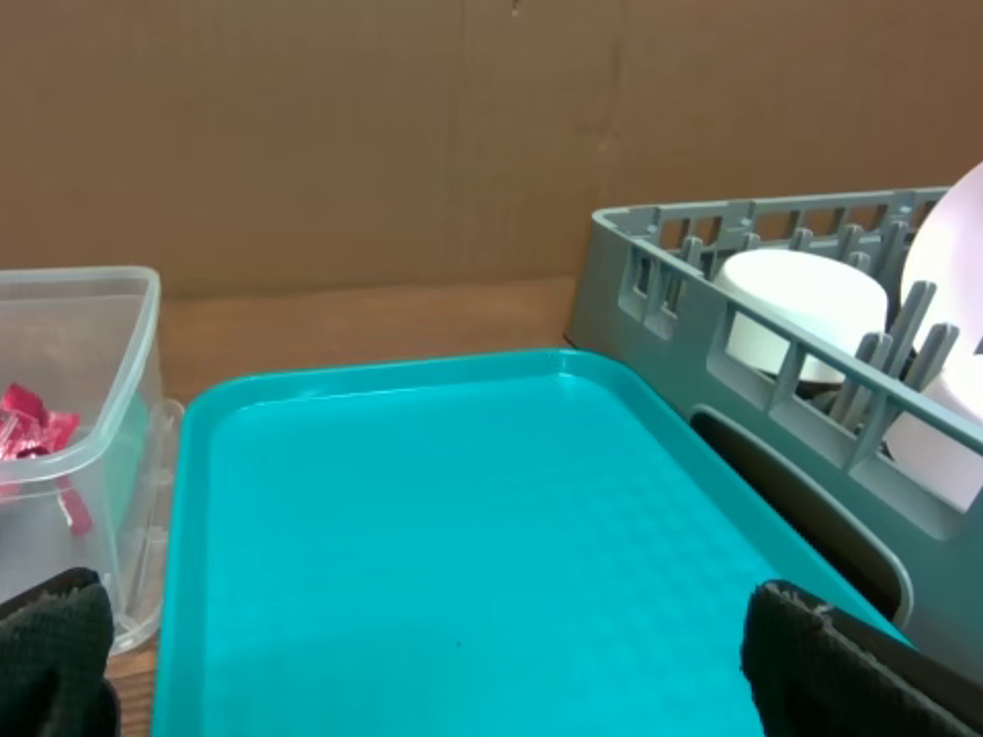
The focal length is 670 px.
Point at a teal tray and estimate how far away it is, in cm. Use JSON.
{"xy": [476, 551], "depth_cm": 32.9}
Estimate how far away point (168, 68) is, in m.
0.497
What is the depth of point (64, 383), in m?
0.390
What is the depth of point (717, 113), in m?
0.624
